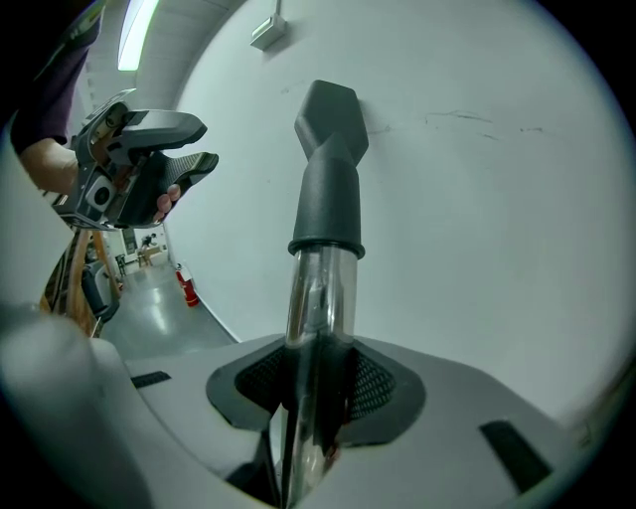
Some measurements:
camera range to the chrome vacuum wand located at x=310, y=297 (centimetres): 8
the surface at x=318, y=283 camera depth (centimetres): 8
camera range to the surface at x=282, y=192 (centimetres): 28
